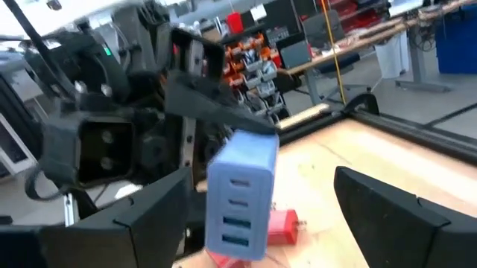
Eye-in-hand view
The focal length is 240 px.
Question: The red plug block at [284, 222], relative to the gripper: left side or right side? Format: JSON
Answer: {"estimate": "right"}

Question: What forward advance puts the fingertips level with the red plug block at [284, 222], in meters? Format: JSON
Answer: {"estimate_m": 0.182}

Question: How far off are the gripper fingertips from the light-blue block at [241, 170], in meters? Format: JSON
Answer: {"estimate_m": 0.017}

